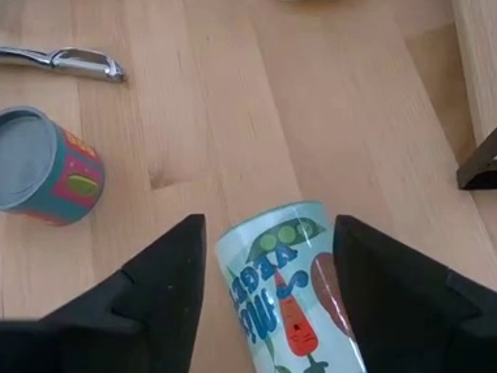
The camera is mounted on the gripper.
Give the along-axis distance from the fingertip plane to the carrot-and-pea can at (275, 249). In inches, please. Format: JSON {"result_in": 2.8}
